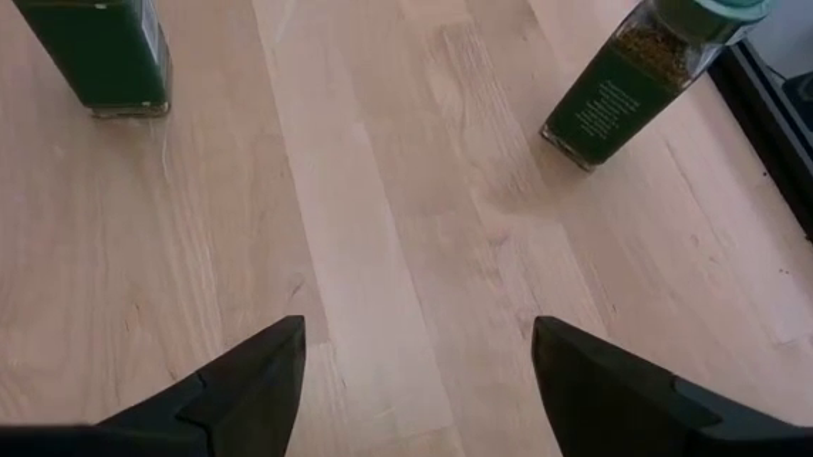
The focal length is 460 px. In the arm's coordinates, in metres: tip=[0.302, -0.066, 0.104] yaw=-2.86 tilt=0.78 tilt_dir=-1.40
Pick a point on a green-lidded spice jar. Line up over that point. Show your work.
Green-lidded spice jar: pixel (661, 48)
Where the gripper would land: (372, 393)
Offset right in the picture: about 0.118 m
Offset up in the picture: about 0.138 m
Picture right, in the arm's axes = (cos(yaw), sin(yaw)) = (cos(-2.86), sin(-2.86)) = (-0.961, -0.278)
Picture up, in the arm's axes = (-sin(yaw), cos(yaw)) = (0.278, -0.961)
Move = offset right * picture right + offset up * picture up = 0.118 * (-0.961, -0.278) + 0.138 * (0.278, -0.961) = (-0.075, -0.165) m
Goal = tip + move = (0.302, -0.066) + (-0.075, -0.165) = (0.227, -0.231) m
Length of the move = sqrt((-0.075)^2 + (-0.165)^2) = 0.181 m
Already lined up (within 0.02 m)? 0.181 >= 0.02, so no
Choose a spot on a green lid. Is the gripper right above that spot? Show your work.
Green lid: pixel (705, 19)
Where the gripper would land: (372, 393)
Offset right in the picture: about 0.121 m
Offset up in the picture: about 0.133 m
Picture right, in the arm's axes = (cos(yaw), sin(yaw)) = (cos(-2.86), sin(-2.86)) = (-0.961, -0.278)
Picture up, in the arm's axes = (-sin(yaw), cos(yaw)) = (0.278, -0.961)
Move = offset right * picture right + offset up * picture up = 0.121 * (-0.961, -0.278) + 0.133 * (0.278, -0.961) = (-0.079, -0.161) m
Goal = tip + move = (0.302, -0.066) + (-0.079, -0.161) = (0.223, -0.227) m
Length of the move = sqrt((-0.079)^2 + (-0.161)^2) = 0.179 m
Lined up (within 0.02 m)? 0.179 >= 0.02, so no
